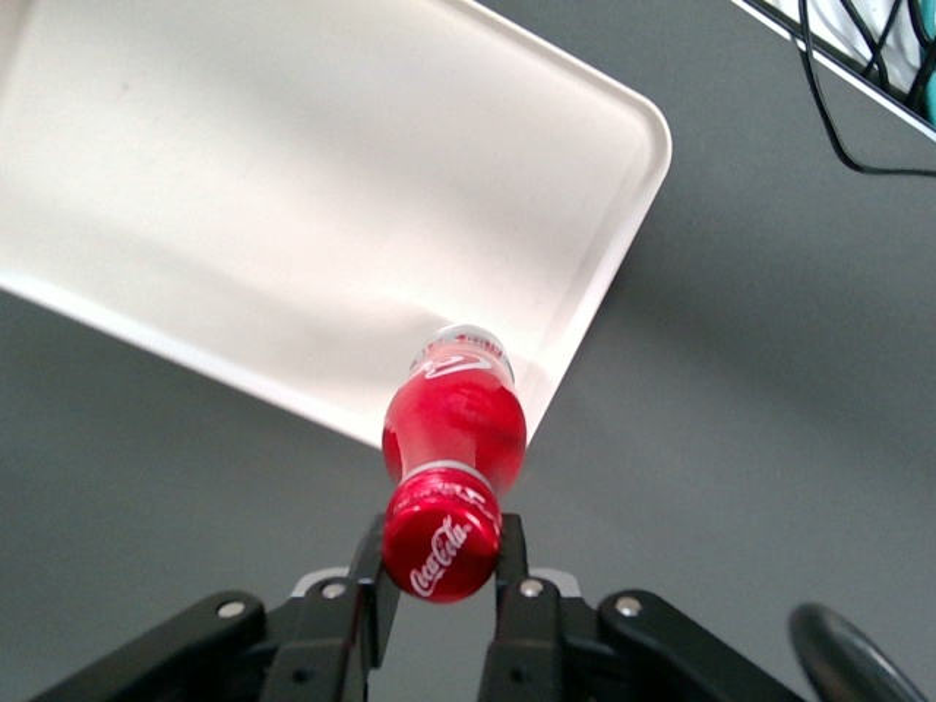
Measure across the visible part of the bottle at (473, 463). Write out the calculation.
True span ≈ 4.2 cm
Edges: (386, 463), (521, 463)
Span in pixels = 521 - 386 = 135 px
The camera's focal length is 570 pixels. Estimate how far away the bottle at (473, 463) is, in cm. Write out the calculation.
Depth = focal length × true span / span in pixels = 570 × 4.2 / 135 = 17.7 cm
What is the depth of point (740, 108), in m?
0.353
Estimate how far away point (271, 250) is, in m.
0.338
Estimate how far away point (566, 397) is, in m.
0.374
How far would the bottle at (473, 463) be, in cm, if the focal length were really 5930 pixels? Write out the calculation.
Depth = focal length × true span / span in pixels = 5930 × 4.2 / 135 = 184.5 cm
